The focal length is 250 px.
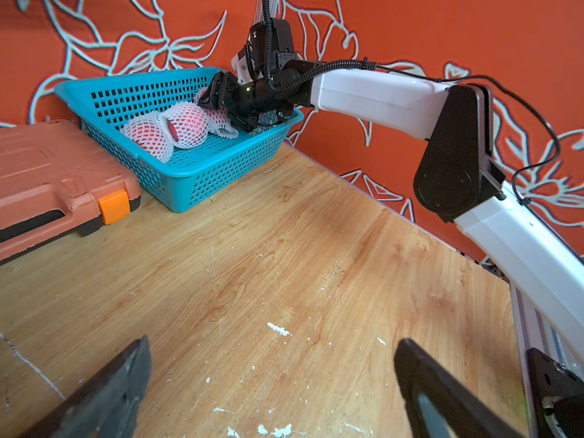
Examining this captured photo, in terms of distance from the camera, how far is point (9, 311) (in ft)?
0.733

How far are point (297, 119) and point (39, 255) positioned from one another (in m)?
0.443

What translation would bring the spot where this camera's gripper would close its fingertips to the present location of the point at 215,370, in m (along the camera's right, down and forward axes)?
(-0.072, 0.097, 0.153)

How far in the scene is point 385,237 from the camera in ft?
1.608

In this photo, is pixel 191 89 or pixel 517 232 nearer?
pixel 517 232

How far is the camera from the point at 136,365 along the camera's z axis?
84mm

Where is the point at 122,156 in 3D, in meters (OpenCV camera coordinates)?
(-0.236, -0.081, 0.322)

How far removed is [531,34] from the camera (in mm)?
407

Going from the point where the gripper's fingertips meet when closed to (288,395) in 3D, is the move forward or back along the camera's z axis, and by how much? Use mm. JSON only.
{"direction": "forward", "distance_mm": 160}

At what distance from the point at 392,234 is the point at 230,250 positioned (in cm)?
32.3

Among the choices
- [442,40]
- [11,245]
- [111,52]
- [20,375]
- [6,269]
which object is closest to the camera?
[20,375]

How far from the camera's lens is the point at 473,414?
0.067m

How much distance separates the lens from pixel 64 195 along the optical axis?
26.2 centimetres

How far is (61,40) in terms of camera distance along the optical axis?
0.319 metres

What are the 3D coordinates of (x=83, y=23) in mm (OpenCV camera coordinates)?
(-305, -267, 329)

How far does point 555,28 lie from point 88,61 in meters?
0.720

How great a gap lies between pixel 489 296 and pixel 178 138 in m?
0.614

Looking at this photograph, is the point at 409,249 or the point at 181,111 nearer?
the point at 181,111

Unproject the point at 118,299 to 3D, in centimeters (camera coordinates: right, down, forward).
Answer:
(-19.4, 8.4, 26.3)

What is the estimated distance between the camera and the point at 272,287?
13.24 inches

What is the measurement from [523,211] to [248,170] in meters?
0.399

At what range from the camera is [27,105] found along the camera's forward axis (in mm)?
323

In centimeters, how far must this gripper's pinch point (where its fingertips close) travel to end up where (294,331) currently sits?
22.3

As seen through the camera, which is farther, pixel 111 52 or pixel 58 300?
pixel 111 52

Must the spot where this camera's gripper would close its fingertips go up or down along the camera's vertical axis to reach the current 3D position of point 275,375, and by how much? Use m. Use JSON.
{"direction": "down", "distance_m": 0.108}

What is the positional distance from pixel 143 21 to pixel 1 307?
43.4cm

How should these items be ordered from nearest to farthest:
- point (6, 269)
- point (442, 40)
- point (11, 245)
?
1. point (11, 245)
2. point (6, 269)
3. point (442, 40)
